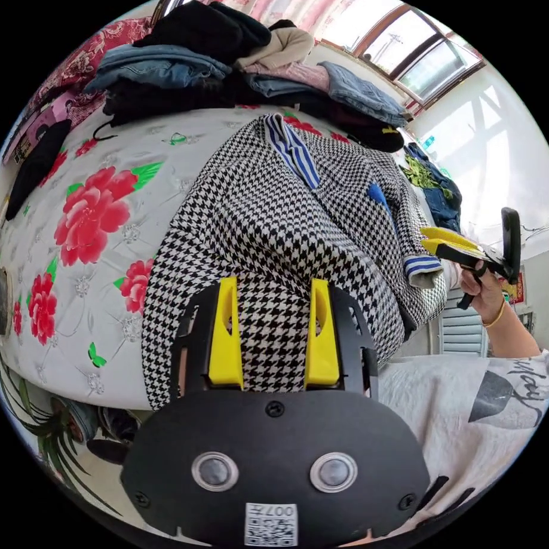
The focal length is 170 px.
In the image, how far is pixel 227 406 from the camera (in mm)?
45

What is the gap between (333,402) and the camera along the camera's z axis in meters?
0.04

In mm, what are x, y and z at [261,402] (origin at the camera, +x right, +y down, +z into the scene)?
(-5, 43, 46)

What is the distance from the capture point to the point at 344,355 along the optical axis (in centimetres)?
6.8

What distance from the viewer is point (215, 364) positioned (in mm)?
64

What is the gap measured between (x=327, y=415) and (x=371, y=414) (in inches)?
0.65

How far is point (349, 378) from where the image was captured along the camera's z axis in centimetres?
5.8

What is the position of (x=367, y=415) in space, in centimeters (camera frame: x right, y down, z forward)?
(3.2, 4.8, 4.0)

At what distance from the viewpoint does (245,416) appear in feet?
0.14

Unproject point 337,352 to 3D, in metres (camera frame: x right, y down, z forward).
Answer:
(0.029, 0.036, 0.069)

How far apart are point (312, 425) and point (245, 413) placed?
22 mm

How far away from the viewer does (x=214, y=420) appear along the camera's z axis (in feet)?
0.13

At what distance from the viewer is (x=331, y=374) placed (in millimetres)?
61

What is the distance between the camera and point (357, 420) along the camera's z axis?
0.04 meters
